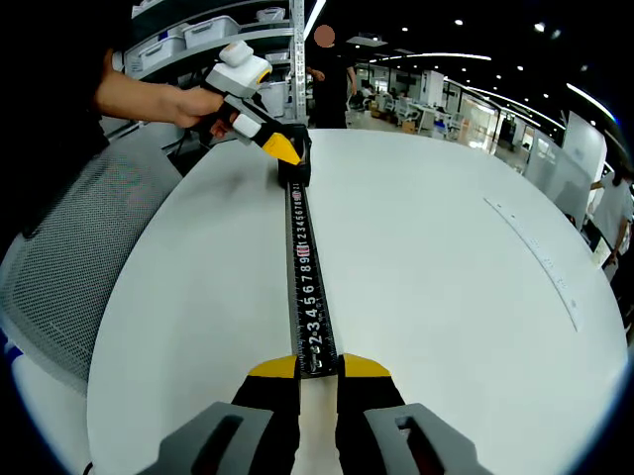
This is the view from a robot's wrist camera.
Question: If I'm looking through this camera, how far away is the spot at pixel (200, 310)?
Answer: approximately 0.145 m

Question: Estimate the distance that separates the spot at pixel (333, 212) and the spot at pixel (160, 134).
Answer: approximately 1.405 m

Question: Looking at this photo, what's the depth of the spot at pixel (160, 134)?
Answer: approximately 0.882 m

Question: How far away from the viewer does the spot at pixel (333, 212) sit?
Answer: approximately 0.234 m

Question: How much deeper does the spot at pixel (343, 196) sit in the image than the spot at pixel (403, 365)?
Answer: approximately 0.142 m

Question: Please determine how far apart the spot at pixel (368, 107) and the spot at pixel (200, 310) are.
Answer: approximately 5.864 m

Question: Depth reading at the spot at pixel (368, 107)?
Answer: approximately 4.379 m

